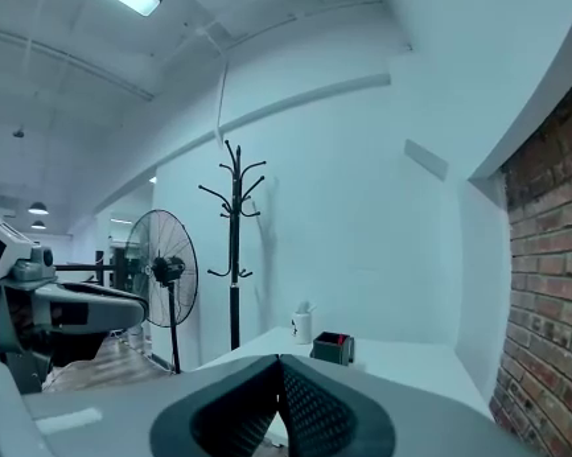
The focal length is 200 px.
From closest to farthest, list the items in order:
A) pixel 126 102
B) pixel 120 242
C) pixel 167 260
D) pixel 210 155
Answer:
1. pixel 167 260
2. pixel 210 155
3. pixel 126 102
4. pixel 120 242

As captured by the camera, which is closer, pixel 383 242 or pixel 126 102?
pixel 383 242

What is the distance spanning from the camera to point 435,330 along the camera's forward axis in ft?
2.257

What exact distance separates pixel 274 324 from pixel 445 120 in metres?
1.398

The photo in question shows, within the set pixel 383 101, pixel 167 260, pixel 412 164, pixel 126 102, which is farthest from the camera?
pixel 126 102

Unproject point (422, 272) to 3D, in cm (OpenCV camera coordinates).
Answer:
(60.1, 17.8, 76.8)

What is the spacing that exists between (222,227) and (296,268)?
609 millimetres

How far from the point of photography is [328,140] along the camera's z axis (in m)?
1.075

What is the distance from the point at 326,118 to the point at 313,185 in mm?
422

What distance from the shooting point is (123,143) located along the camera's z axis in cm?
257.3

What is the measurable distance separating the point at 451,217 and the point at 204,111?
1.950 metres

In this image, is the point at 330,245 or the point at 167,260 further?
the point at 167,260

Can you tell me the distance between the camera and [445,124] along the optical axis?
791 millimetres

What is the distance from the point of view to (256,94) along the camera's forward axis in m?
1.318

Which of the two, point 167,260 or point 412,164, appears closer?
point 412,164

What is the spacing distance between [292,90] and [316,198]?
2.449 ft

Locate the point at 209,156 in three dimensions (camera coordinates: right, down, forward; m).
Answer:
(-0.602, -0.585, 1.519)

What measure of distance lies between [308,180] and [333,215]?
0.819ft

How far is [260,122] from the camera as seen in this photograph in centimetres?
132.5

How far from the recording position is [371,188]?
0.933 m

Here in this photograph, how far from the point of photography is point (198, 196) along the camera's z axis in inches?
59.02

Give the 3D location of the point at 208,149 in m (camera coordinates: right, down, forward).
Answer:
(-0.625, -0.653, 1.544)

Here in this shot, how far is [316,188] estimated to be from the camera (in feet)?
3.490
